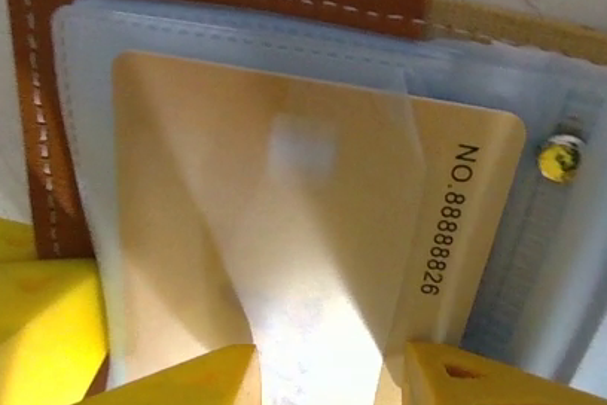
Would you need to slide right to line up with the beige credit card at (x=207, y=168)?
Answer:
No.
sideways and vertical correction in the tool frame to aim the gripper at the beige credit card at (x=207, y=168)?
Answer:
18 mm to the left, 34 mm up.
